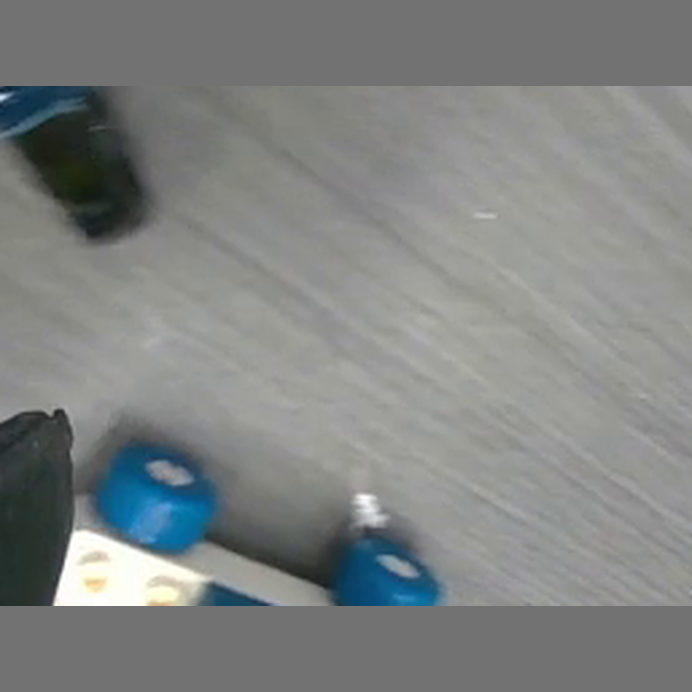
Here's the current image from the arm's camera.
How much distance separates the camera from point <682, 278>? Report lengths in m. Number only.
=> 0.301
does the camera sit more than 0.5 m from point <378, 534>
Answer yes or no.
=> No.
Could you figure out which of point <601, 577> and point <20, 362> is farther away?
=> point <601, 577>
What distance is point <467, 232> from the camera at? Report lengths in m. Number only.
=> 0.285
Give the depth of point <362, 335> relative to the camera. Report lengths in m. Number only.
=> 0.288
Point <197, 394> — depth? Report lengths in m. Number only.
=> 0.285
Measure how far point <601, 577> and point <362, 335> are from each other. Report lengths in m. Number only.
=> 0.102
